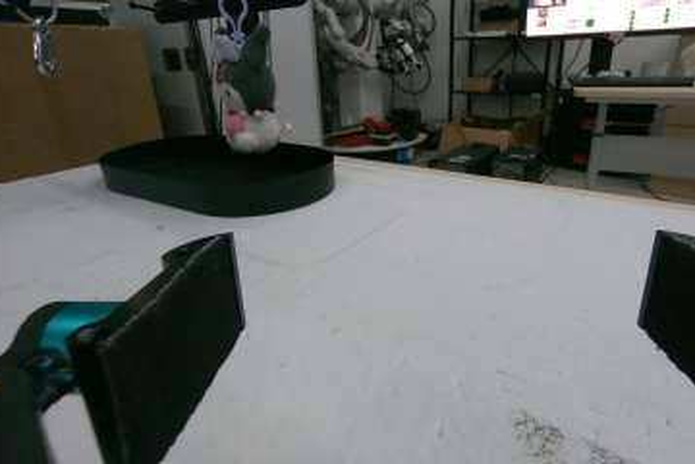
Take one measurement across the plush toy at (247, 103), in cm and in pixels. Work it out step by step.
Actual span ≈ 10.5 cm
Edge pixels: (241, 45), (253, 151)
Span in the image = √((253 - 241)² + (151 - 45)²) = 107 px
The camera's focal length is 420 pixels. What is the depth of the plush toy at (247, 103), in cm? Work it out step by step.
Distance = focal length · actual span / span in the image = 420 · 10.5 / 107 = 41.2 cm
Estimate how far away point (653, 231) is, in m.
0.319
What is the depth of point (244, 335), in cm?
21.5
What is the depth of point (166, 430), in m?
0.065
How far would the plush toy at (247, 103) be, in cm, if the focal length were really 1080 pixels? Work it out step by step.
Distance = focal length · actual span / span in the image = 1080 · 10.5 / 107 = 106.0 cm
